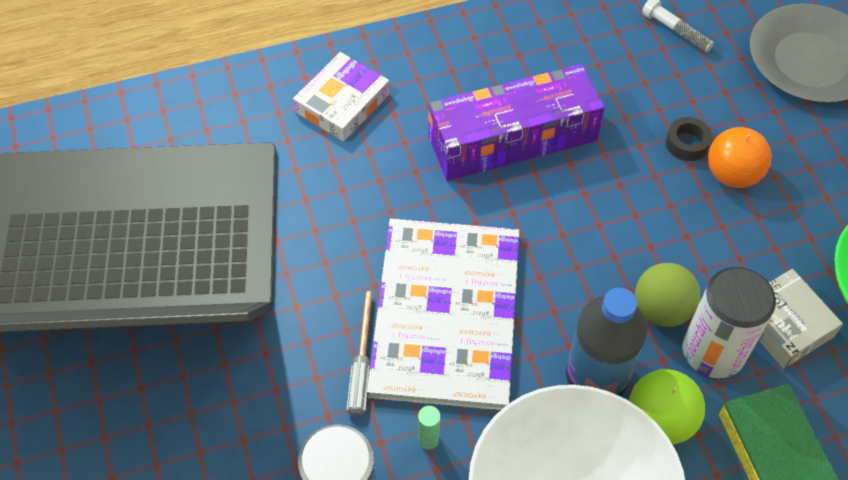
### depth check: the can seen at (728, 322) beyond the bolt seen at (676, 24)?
No

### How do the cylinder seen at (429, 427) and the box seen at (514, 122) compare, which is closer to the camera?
cylinder

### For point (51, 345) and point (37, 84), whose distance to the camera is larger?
point (37, 84)

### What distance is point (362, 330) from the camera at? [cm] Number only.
116.1

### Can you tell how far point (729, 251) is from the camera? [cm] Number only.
122.8

